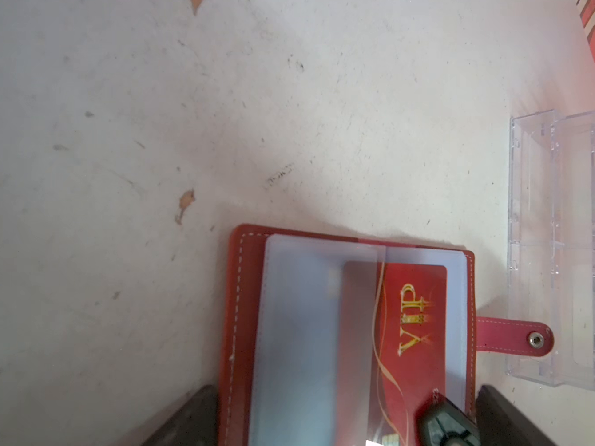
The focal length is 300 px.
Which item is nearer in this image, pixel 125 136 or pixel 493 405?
pixel 493 405

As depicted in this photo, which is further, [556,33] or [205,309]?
[556,33]

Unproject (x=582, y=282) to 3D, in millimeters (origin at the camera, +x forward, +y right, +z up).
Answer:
(204, 230, -45)

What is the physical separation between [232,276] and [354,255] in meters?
0.048

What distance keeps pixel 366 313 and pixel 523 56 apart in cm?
29.0

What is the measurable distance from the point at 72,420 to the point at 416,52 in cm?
20.5

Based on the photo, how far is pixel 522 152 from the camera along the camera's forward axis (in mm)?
230

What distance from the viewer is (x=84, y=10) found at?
0.094 meters

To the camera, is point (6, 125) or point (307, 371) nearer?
point (6, 125)

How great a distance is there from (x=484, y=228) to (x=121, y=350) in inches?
8.48

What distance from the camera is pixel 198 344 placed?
101mm

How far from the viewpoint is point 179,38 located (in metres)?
0.105

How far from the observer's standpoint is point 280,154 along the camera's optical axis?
4.72 inches

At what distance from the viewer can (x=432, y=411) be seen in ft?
0.411

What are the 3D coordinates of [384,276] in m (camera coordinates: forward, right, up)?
(0.126, 0.039, -0.022)

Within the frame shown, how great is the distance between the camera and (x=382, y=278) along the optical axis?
12.6 centimetres

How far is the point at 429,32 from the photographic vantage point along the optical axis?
0.176 meters
